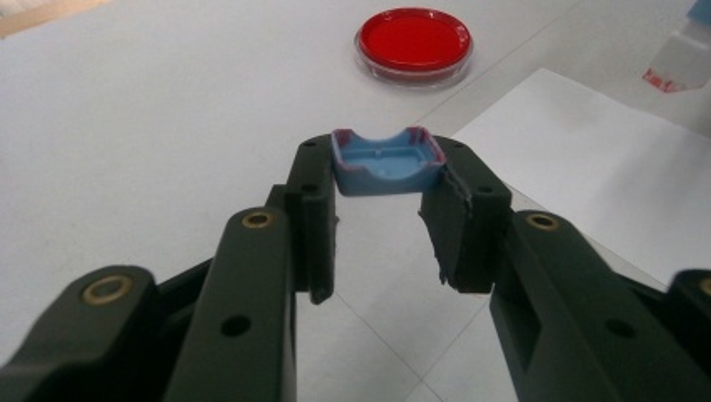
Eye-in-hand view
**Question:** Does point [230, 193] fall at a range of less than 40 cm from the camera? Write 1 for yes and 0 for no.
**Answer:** 1

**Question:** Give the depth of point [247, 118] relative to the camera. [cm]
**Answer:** Roughly 22 cm.

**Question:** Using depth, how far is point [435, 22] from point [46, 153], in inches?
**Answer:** Roughly 10 in.

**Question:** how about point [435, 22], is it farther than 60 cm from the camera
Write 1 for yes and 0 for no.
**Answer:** 0

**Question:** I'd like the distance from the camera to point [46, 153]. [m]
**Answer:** It's 0.21 m away.

